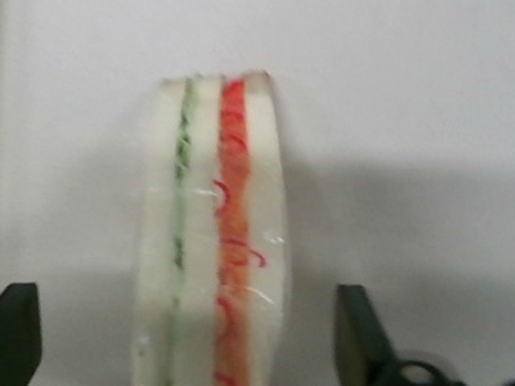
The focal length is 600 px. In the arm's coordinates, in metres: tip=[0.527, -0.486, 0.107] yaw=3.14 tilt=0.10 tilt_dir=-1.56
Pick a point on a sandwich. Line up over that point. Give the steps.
Sandwich: at (209, 271)
Going straight down, the gripper lands at: (196, 272)
Gap right in the picture ~ 0.004 m
Gap up in the picture ~ -0.001 m
Picture right, in the arm's axes = (cos(yaw), sin(yaw)) = (cos(3.14), sin(3.14)) = (-1.000, 0.002)
Picture up, in the arm's axes = (-sin(yaw), cos(yaw)) = (-0.002, -1.000)
Move = gap right * picture right + gap up * picture up = 0.004 * (-1.000, 0.002) + (-0.001) * (-0.002, -1.000) = (-0.004, 0.001) m
New position = tip + move = (0.527, -0.486) + (-0.004, 0.001) = (0.523, -0.485) m
Distance to move = sqrt((-0.004)**2 + 0.001**2) = 0.004 m
Already lined up (within 0.02 m)? 0.004 < 0.02, so yes
